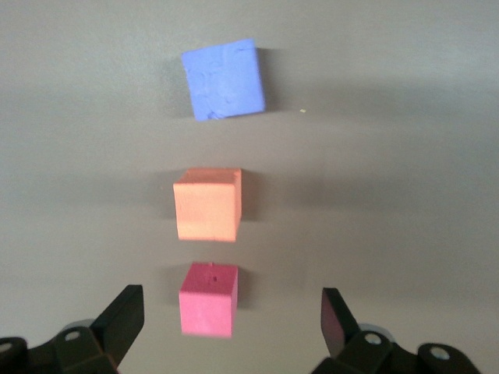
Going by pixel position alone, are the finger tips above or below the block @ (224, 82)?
below
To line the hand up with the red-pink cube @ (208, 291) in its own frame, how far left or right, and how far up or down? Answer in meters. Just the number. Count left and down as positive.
(0.039, 0.068)
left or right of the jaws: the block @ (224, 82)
left
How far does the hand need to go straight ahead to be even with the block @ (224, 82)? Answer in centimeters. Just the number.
10.8
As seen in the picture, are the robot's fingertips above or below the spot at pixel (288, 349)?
above
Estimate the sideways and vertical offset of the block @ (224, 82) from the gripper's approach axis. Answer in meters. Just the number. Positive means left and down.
(0.014, -0.146)
